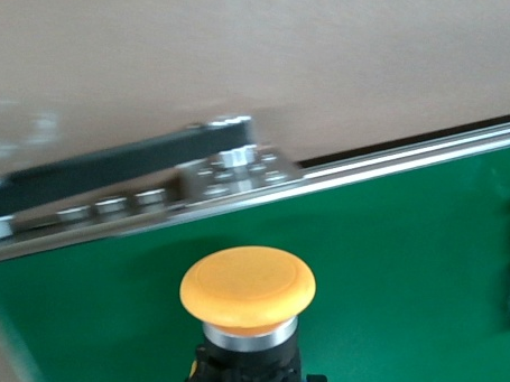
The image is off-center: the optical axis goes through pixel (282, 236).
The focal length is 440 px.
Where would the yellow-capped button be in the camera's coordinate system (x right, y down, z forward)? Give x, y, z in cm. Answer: (-1.1, 1.6, 12.6)
